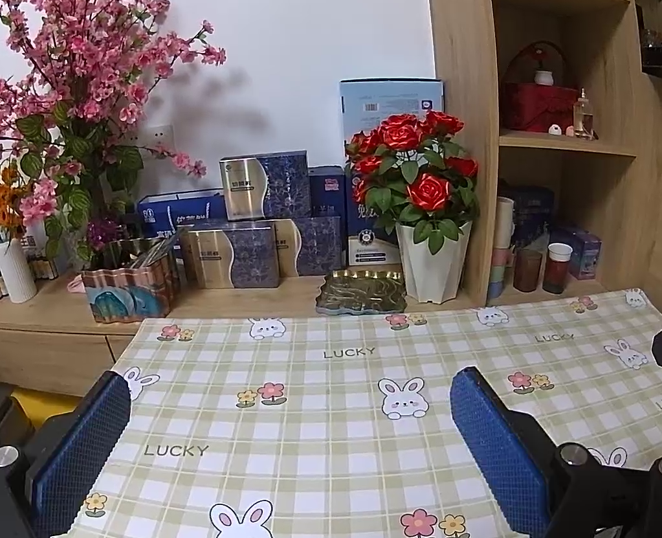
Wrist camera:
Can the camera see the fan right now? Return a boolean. False
